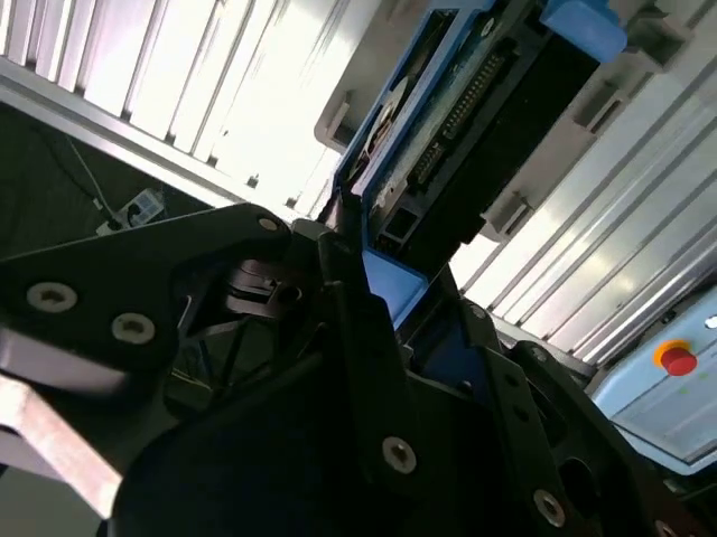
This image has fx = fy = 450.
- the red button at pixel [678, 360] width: 2.8 centimetres.
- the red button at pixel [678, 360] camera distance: 43.7 centimetres.
